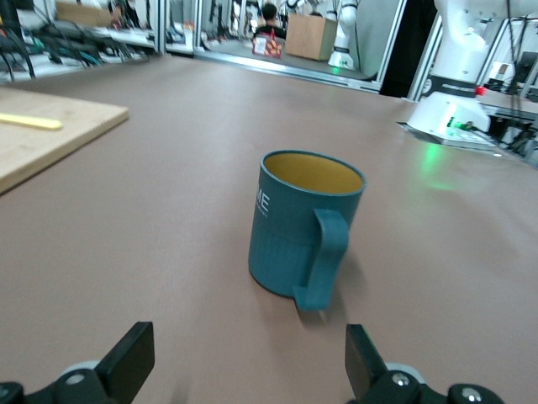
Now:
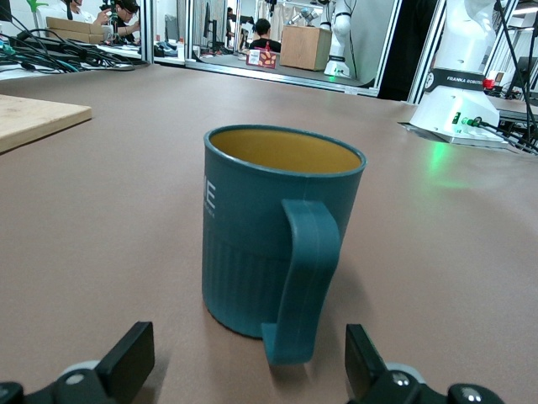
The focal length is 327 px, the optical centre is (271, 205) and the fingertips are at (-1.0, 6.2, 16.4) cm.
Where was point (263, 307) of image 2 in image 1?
[295, 276]
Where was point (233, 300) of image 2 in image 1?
[275, 271]
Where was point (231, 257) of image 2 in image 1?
[277, 243]
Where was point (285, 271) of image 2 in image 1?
[313, 254]
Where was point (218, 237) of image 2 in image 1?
[269, 230]
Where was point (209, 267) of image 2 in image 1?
[258, 249]
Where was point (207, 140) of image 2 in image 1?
[262, 163]
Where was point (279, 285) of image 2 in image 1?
[307, 263]
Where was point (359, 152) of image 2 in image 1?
[363, 173]
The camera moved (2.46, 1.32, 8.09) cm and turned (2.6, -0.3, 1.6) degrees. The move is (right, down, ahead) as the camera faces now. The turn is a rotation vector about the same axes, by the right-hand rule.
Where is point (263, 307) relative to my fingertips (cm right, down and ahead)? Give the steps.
In image 1: (295, 276)
Lens distortion: small
Corrected for the turn = (295, 276) rotated by (-2.6, 0.3, -1.6) degrees = (299, 291)
Disparity in x = 299 − 263 = 36 px
Pixels from centre = 299 − 271 = 28 px
Depth = (focal length × move right − pixels from centre × move ahead) ÷ disparity = (327 × 2.46 − 28 × 8.09) ÷ 36 = (804.42 − 226.52) ÷ 36 = 577.9 ÷ 36 = 16.1 cm
Right of the camera = (x − centre x) × depth ÷ focal length = (263 − 271) × 16.1 ÷ 327 = -0.4 cm
Down from the camera = (y − centre y) × depth ÷ focal length = (307 − 205) × 16.1 ÷ 327 = 5.0 cm
Offset = (right, down, depth) − fingertips = (-0.4, 5.0, 16.1) − (-1.0, 6.2, 16.4) = (0.6, -1.2, -0.3) cm
Between the fingers? maybe
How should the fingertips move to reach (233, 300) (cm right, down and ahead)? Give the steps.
In image 1: (275, 271)
Lens distortion: small
Corrected for the turn = (275, 271) rotated by (-2.6, 0.3, -1.6) degrees = (279, 286)
Disparity in x = 279 − 233 = 46 px
Pixels from centre = 279 − 271 = 8 px
Depth = (focal length × move right − pixels from centre × move ahead) ÷ disparity = (327 × 2.46 − 8 × 8.09) ÷ 46 = (804.42 − 64.72) ÷ 46 = 739.7 ÷ 46 = 16.1 cm
Right of the camera = (x − centre x) × depth ÷ focal length = (233 − 271) × 16.1 ÷ 327 = -1.9 cm
Down from the camera = (y − centre y) × depth ÷ focal length = (300 − 205) × 16.1 ÷ 327 = 4.7 cm
Offset = (right, down, depth) − fingertips = (-1.9, 4.7, 16.1) − (-1.0, 6.2, 16.4) = (-0.9, -1.5, -0.3) cm
Between the fingers? maybe
